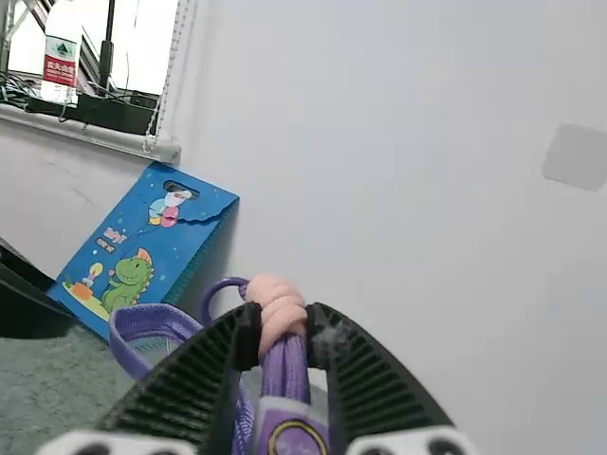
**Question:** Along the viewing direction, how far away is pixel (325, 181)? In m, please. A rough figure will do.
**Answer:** 0.57 m

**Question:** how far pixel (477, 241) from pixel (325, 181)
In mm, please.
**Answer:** 204 mm

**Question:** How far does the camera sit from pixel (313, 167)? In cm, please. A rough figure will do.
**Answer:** 58 cm

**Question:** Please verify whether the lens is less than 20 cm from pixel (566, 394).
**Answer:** nope

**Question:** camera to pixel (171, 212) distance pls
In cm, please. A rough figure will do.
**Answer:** 64 cm

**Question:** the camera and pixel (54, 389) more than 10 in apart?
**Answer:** yep

